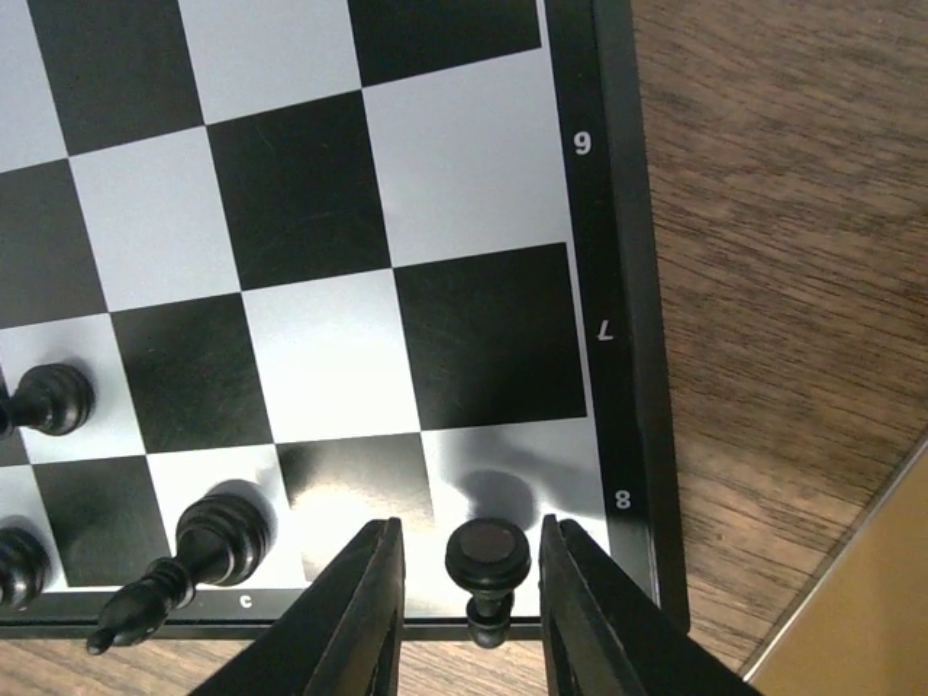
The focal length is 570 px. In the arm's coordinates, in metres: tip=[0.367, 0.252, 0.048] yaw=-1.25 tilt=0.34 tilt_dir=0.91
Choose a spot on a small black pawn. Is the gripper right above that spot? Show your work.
Small black pawn: at (487, 557)
Where the gripper would land: (474, 541)
Offset right in the picture: about 0.003 m
Offset up in the picture: about -0.002 m
Picture right, in the arm's axes = (cos(yaw), sin(yaw)) = (cos(-1.25), sin(-1.25)) = (0.315, -0.949)
Picture up, in the arm's axes = (-sin(yaw), cos(yaw)) = (0.949, 0.315)
Move = offset right * picture right + offset up * picture up = 0.003 * (0.315, -0.949) + (-0.002) * (0.949, 0.315) = (-0.001, -0.003) m
New position = tip + move = (0.367, 0.252) + (-0.001, -0.003) = (0.366, 0.249) m
Distance to move = sqrt((-0.001)^2 + (-0.003)^2) = 0.003 m
Lined up (within 0.02 m)? 0.003 < 0.02, so yes
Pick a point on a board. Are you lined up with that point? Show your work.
Board: at (334, 239)
Where the gripper would land: (474, 541)
Offset right in the picture: about -0.029 m
Offset up in the picture: about 0.053 m
Picture right, in the arm's axes = (cos(yaw), sin(yaw)) = (cos(-1.25), sin(-1.25)) = (0.315, -0.949)
Picture up, in the arm's axes = (-sin(yaw), cos(yaw)) = (0.949, 0.315)
Move = offset right * picture right + offset up * picture up = -0.029 * (0.315, -0.949) + 0.053 * (0.949, 0.315) = (0.041, 0.044) m
New position = tip + move = (0.367, 0.252) + (0.041, 0.044) = (0.408, 0.296) m
Distance to move = sqrt(0.041^2 + 0.044^2) = 0.060 m
Lined up (within 0.02 m)? 0.060 >= 0.02, so no
